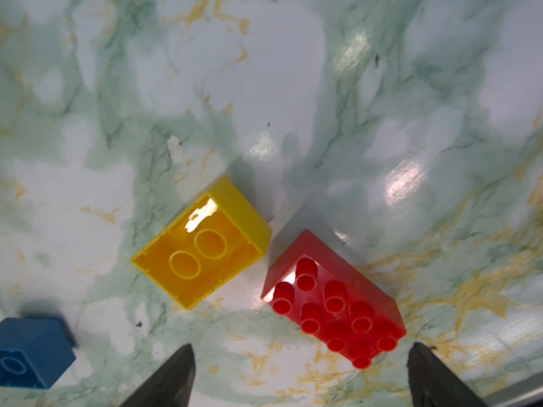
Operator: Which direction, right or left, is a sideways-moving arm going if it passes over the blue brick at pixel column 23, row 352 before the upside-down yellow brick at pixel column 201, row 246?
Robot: Right.
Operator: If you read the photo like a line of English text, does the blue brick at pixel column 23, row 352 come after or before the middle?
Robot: Before.
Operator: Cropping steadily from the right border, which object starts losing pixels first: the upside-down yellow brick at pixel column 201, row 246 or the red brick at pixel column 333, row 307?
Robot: The red brick.
